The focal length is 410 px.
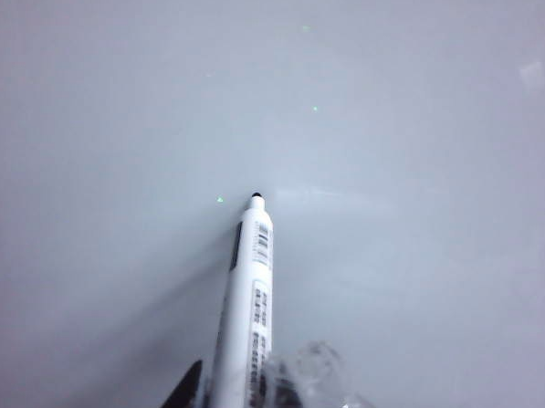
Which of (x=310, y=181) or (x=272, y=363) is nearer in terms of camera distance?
(x=272, y=363)

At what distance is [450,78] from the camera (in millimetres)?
150

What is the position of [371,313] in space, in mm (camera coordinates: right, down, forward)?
(43, 48, 181)

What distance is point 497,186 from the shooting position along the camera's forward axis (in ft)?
0.496

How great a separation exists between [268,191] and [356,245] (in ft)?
0.150

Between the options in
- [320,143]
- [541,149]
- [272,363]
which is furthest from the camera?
[320,143]

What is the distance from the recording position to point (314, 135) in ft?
0.569

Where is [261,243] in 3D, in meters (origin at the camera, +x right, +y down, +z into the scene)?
(-0.004, 0.014, 0.147)

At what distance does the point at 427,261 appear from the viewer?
16.5cm

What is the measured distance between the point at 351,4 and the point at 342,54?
18 mm

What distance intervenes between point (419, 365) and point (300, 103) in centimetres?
12.2

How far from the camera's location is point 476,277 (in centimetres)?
15.9

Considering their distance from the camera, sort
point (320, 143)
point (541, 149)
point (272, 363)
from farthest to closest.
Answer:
point (320, 143), point (541, 149), point (272, 363)

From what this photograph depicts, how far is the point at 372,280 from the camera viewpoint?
177mm

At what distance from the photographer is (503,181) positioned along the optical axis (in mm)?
150

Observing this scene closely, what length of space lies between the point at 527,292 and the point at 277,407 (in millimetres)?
119

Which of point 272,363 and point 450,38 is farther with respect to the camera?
point 450,38

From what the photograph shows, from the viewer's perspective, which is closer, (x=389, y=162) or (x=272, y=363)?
(x=272, y=363)

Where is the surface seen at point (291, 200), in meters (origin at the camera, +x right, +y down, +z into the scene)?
(0.009, -0.002, 0.185)

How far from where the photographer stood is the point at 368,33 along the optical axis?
15.7 centimetres

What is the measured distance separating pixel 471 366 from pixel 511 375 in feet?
0.047

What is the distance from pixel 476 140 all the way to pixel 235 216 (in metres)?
0.106

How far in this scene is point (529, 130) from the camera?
14.4 cm
